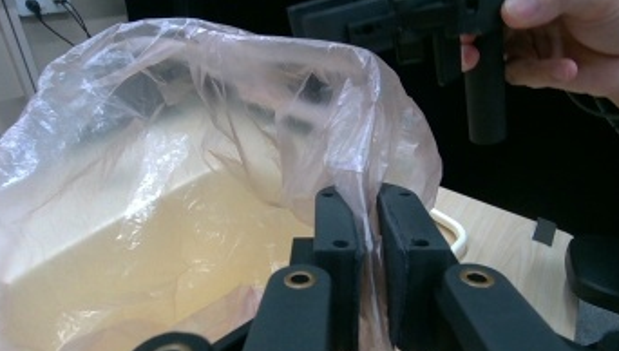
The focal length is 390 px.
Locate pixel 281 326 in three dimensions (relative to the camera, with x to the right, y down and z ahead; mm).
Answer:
(-4, 22, 57)

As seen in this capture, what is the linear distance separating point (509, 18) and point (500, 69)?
54 mm

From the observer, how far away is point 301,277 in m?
0.069

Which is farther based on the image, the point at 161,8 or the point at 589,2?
the point at 161,8

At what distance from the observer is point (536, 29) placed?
22.8cm

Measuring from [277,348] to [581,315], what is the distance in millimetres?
401

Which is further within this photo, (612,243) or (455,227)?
(455,227)

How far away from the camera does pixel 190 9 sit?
1476 mm

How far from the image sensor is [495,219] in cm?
45.7

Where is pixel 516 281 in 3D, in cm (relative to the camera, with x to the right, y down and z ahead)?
(20.5, 10.5, 37.3)

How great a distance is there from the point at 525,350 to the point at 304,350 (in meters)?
0.030

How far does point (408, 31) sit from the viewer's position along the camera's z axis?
186 mm

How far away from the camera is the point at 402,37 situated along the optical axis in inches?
7.39

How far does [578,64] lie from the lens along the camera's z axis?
0.222 metres

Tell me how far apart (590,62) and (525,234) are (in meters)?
0.269

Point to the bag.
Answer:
(172, 152)

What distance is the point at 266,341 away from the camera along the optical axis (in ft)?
0.178

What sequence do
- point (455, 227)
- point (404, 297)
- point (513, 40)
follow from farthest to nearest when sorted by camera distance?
1. point (455, 227)
2. point (513, 40)
3. point (404, 297)
